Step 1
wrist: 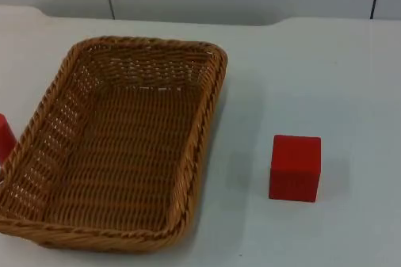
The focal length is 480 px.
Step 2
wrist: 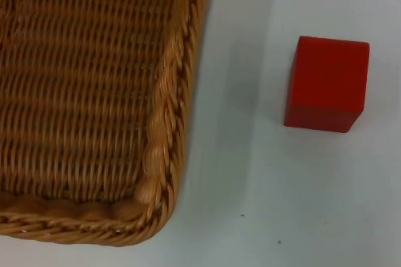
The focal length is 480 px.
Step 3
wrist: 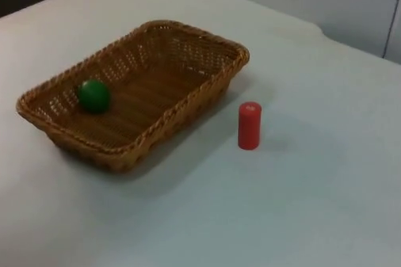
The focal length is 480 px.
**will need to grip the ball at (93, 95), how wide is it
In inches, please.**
It measures about 1.7 inches.

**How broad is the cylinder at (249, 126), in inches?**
Close to 1.1 inches.

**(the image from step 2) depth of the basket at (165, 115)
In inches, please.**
Its depth is about 12.8 inches.

